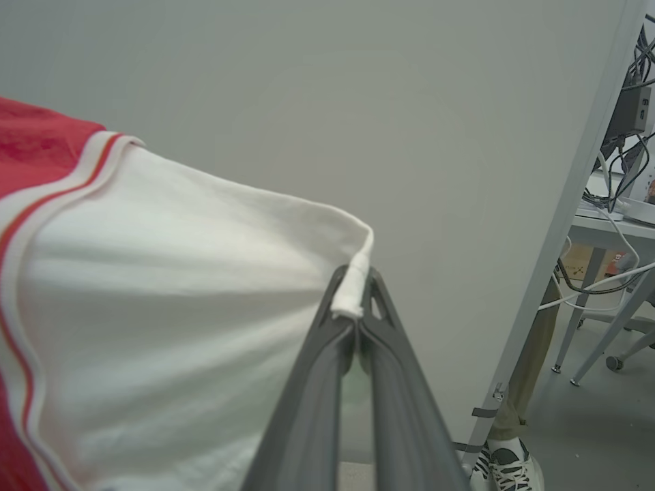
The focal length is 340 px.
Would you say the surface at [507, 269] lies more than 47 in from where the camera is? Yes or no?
No.
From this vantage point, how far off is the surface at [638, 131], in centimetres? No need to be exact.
47 cm.
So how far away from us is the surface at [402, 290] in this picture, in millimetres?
535 mm.
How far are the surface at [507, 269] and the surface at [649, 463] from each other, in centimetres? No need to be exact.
113 cm.
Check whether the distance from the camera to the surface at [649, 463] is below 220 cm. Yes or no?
Yes.
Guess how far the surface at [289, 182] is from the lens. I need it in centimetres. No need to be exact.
50 cm.
